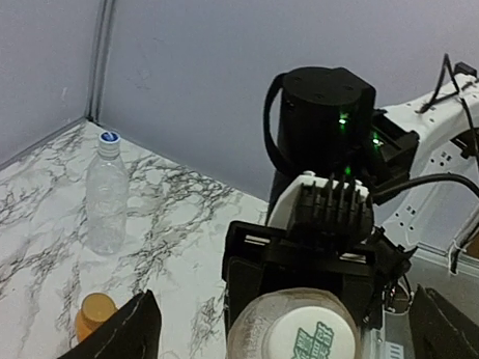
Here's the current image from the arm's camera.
To separate the orange bottle at (95, 313) from the gripper, is it good advice to move the orange bottle at (95, 313) toward the camera image's left? -> Yes.
Would swinging the camera right bring the orange bottle at (95, 313) closer to the middle of the image? -> No.
